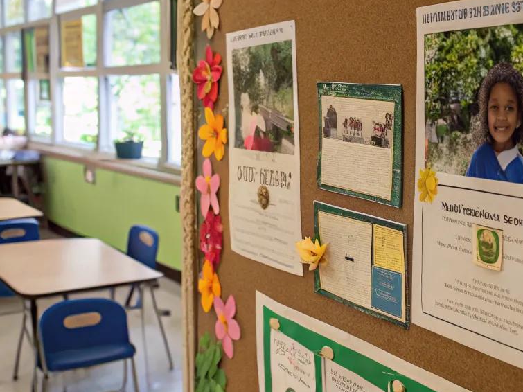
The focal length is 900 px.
**Question:** I'm wondering how far the white poster at (498, 173) is from the printed photograph at (498, 104). A rough figure will do. Don't use digits.
**Answer:** Eight centimetres.

**Question:** What's the distance from my viewpoint to the printed photograph at (498, 104)? A rough figure will do. Don't use digits.
**Answer:** One hundred six centimetres.

